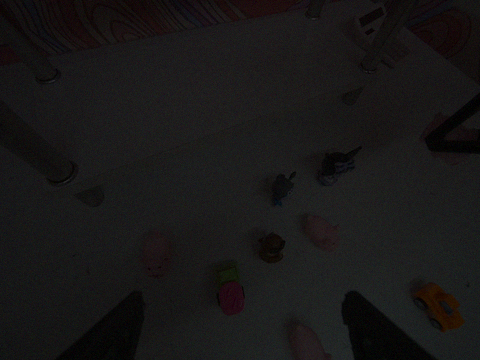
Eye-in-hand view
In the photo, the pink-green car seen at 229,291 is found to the left of the gripper.
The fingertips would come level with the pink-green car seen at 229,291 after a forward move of 8.8 cm.
